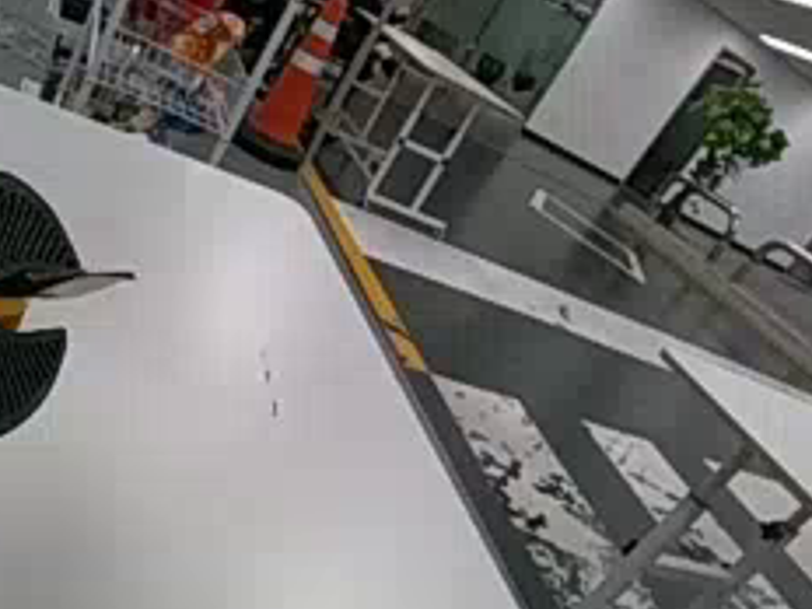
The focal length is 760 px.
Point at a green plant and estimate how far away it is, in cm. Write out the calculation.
Pixel: (743, 145)
Edge pixels: (711, 93), (745, 166)
Size in the image = √((745 − 711)² + (166 − 93)²) = 81 px
True size ≈ 64.2 cm
Depth = focal length × true size / size in the image = 760 × 64.2 / 81 = 602.4 cm
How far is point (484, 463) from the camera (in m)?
2.186
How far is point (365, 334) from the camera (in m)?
0.696
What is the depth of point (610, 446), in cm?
272.8
